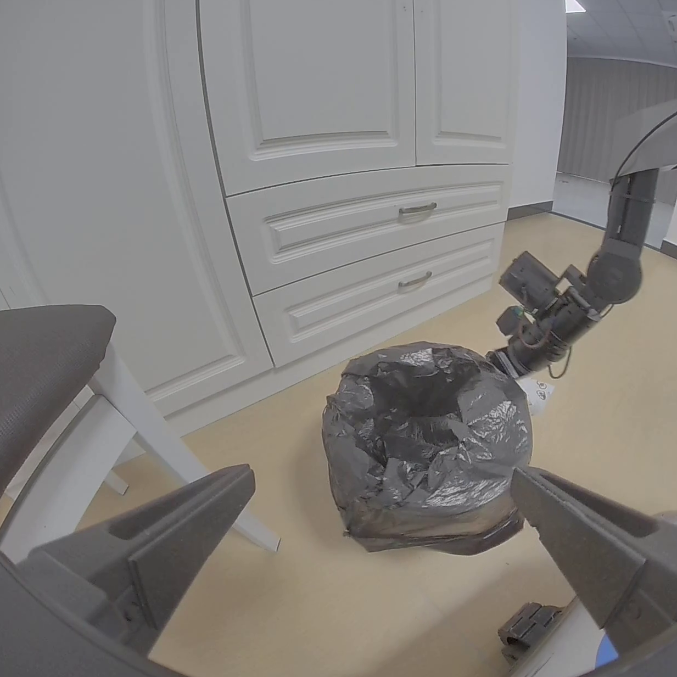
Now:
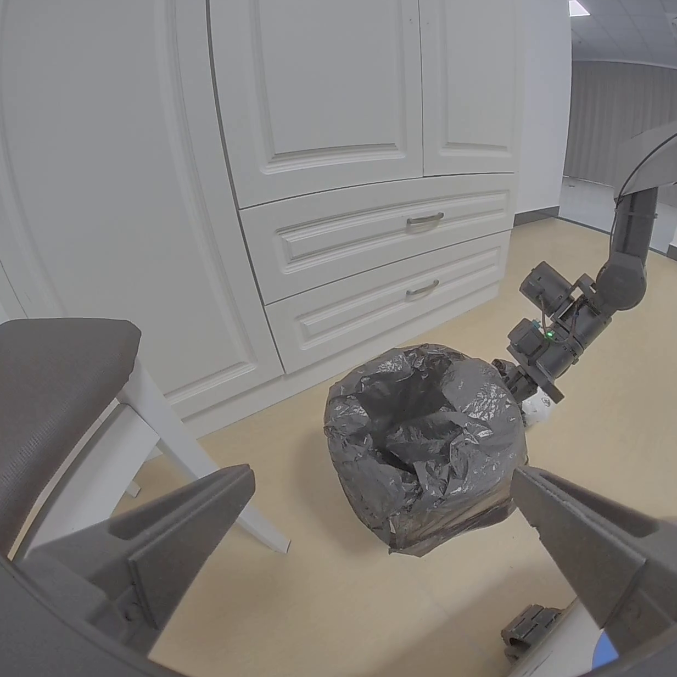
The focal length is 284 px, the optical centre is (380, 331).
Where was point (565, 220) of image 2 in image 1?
[559, 215]
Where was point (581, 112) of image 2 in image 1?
[575, 108]
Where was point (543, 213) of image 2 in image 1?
[537, 207]
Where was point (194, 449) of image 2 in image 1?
[177, 447]
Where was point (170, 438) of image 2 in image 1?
[148, 432]
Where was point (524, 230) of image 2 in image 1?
[517, 224]
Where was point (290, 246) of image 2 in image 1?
[279, 235]
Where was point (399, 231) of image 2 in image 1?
[392, 221]
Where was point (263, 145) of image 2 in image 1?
[251, 131]
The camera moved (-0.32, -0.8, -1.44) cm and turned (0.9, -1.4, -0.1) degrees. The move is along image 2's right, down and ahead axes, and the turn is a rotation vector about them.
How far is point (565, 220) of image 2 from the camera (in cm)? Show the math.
Match in image 1: (559, 215)
Lens distortion: too large to triangulate
Depth by eye ≈ 202.5 cm
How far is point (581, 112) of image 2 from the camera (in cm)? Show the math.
Match in image 1: (575, 108)
Lens distortion: too large to triangulate
Depth by eye ≈ 388.8 cm
